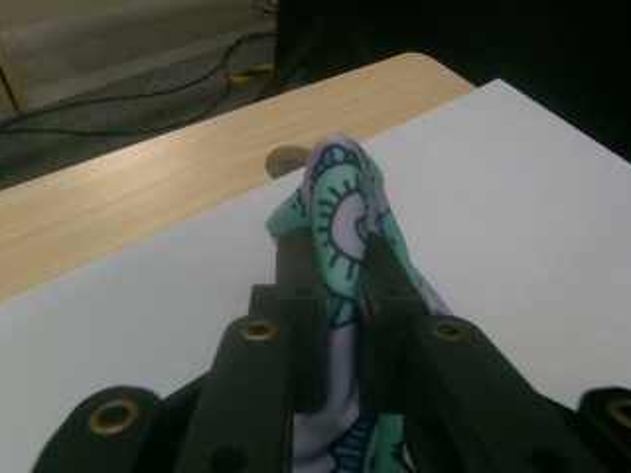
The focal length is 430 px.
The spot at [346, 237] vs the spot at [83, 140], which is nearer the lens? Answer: the spot at [346, 237]
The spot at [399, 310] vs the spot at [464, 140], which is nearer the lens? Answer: the spot at [399, 310]
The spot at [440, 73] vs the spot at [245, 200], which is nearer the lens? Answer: the spot at [245, 200]
